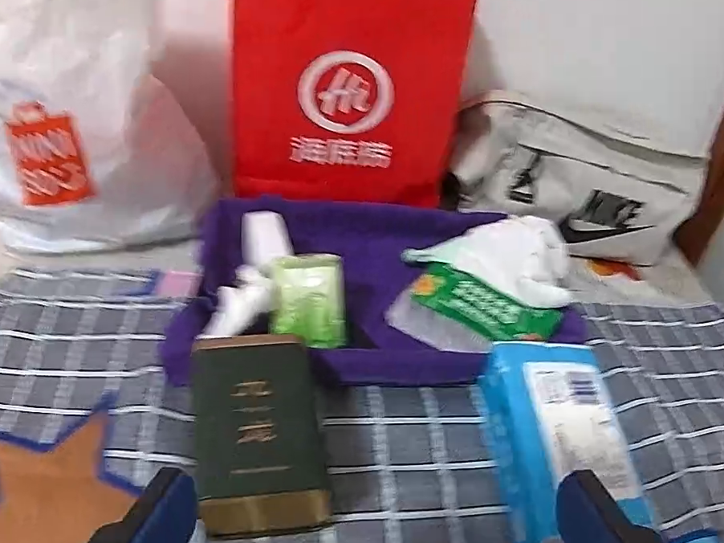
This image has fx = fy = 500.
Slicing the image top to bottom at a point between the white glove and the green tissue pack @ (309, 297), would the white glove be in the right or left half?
right
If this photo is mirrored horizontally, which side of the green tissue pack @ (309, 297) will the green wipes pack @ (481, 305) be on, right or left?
left
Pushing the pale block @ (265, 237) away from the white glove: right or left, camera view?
left
